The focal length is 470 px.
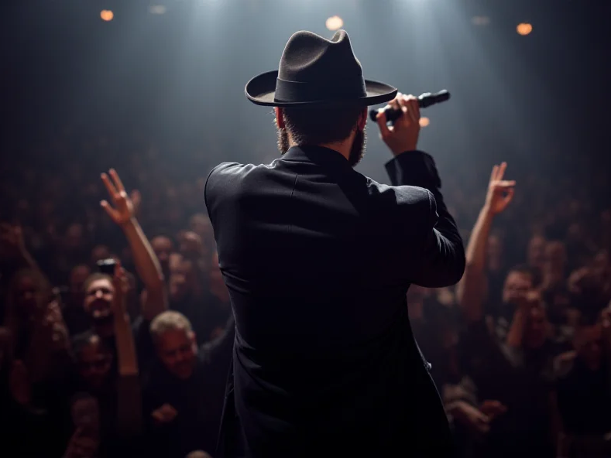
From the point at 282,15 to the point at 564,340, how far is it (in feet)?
14.4

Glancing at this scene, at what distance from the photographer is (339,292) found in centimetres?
74

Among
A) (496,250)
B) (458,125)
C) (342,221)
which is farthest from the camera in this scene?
(458,125)

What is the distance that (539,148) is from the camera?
555 cm

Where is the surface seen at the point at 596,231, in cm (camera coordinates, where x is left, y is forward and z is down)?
(-247, 400, 2)

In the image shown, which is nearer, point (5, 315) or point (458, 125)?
point (5, 315)

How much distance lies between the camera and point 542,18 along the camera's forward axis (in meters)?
4.93

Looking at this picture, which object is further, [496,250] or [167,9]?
[167,9]

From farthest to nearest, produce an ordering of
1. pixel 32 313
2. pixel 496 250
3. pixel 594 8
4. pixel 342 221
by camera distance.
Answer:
pixel 594 8
pixel 496 250
pixel 32 313
pixel 342 221

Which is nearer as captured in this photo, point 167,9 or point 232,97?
point 167,9

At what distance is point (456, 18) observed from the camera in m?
4.95

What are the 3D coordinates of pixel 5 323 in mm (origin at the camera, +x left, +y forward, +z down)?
(1652, 2598, 523)

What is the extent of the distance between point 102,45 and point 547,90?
5.19 meters

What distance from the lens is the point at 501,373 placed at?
2.41 m

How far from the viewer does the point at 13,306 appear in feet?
8.53

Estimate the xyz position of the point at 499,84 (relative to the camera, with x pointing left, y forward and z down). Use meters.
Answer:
(-2.39, 5.83, -1.79)

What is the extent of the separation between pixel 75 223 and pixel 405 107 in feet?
11.2

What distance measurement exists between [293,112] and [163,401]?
183cm

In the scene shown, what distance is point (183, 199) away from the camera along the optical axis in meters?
4.51

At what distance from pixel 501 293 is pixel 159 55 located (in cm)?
452

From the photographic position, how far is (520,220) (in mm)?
4326

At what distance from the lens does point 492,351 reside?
244cm

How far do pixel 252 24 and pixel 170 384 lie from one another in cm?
440
